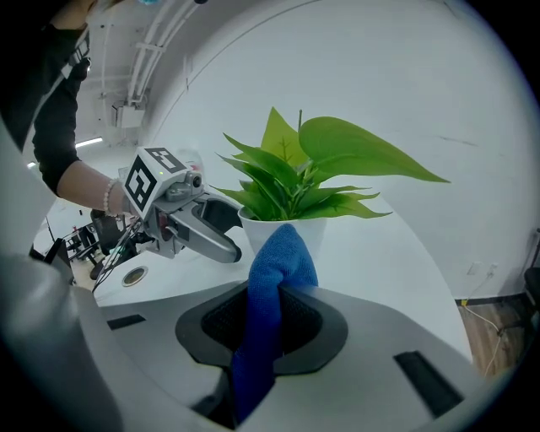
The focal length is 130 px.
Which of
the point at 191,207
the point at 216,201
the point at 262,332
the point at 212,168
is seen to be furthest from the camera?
the point at 212,168

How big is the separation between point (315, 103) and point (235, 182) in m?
0.787

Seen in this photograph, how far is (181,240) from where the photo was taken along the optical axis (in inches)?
5.43

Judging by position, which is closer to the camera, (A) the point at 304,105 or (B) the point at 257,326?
(B) the point at 257,326

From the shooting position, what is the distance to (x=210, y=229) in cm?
14.1

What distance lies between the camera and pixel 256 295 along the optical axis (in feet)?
0.261

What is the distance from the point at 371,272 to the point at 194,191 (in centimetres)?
35.3

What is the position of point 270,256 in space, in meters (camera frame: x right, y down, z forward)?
(0.001, 0.032, 0.096)

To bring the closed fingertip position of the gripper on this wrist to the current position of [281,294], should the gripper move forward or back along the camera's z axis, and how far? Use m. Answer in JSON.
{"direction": "back", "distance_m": 0.025}

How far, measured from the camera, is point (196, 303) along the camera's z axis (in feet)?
0.202

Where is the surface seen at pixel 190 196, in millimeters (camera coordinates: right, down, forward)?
(-119, -28, 175)

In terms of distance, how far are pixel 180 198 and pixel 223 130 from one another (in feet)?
3.374

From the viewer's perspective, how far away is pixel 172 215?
0.130 m

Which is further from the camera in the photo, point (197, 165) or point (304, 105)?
point (197, 165)

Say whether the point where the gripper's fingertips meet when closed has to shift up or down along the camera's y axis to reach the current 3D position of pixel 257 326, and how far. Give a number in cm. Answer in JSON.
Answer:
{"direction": "down", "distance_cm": 2.8}

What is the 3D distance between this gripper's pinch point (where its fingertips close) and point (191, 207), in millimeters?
126

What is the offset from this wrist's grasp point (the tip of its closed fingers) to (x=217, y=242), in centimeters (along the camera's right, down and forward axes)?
(-4.8, -2.3, 2.5)

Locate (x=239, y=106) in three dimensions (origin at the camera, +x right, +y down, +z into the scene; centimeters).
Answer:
(-21.1, -77.7, 74.5)

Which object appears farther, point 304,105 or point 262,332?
point 304,105

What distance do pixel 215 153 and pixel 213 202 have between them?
105.1 cm

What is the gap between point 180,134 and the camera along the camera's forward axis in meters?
1.280

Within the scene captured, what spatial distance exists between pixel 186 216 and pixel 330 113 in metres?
0.739

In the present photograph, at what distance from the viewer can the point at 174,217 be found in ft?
0.426

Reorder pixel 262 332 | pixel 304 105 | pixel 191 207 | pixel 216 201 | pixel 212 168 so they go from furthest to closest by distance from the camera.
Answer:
pixel 212 168
pixel 304 105
pixel 216 201
pixel 191 207
pixel 262 332

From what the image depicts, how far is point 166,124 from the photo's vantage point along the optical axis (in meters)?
1.448

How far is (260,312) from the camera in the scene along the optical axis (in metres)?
0.076

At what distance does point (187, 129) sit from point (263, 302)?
1.770 metres
